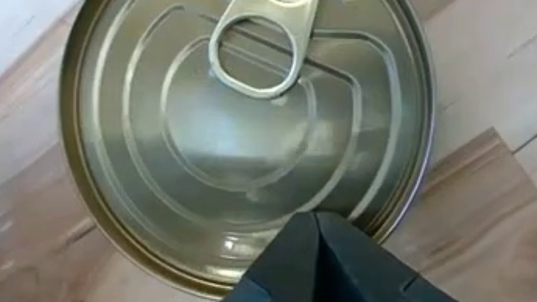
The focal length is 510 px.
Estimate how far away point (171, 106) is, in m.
0.125
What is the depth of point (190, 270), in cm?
12.7
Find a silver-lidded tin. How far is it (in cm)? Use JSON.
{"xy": [248, 80], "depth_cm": 12.1}
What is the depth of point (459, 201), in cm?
12.9
